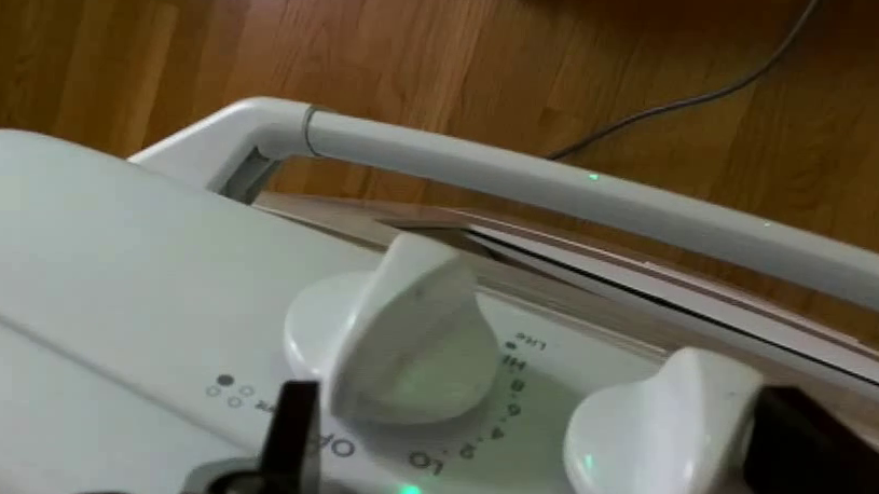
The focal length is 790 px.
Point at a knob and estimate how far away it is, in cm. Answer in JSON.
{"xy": [659, 428], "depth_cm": 15.9}
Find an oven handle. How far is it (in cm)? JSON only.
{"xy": [228, 151], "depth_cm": 29.9}
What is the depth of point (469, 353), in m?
0.18
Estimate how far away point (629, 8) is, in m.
0.97
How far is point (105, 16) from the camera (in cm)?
126.9
